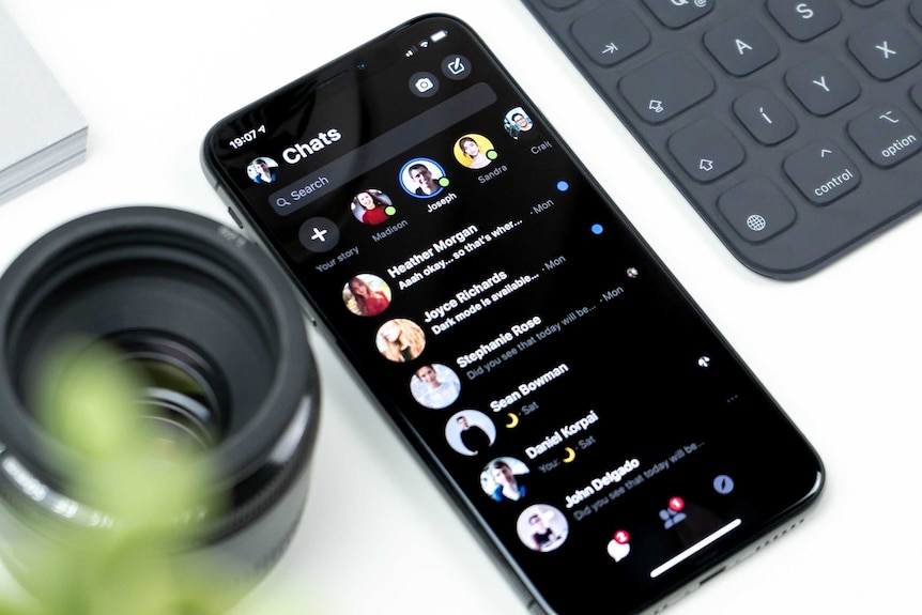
<question>What length does the keyboard key seen at column 666, row 87 have? (in centimetres) Round it. Spell it out.</question>
<answer>Two centimetres.</answer>
<question>How long is it, the search bar? (in centimetres) Round it. Spell it out.</question>
<answer>Six centimetres.</answer>
